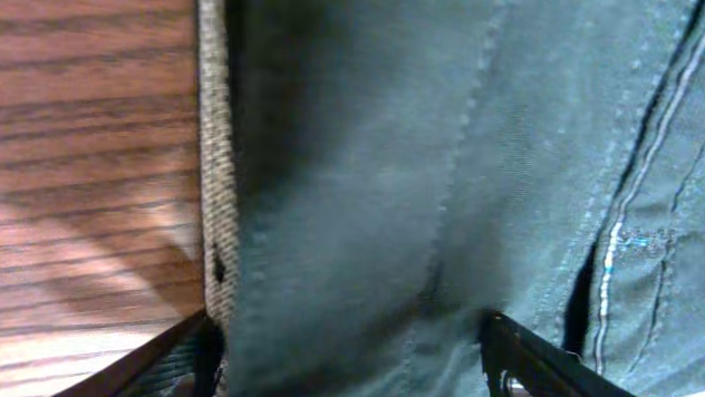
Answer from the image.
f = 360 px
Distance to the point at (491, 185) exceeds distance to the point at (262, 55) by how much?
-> 1.0 inches
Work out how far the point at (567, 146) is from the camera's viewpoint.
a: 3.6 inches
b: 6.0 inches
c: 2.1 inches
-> a: 3.6 inches
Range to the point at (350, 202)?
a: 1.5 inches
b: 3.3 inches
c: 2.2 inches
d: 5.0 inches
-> b: 3.3 inches
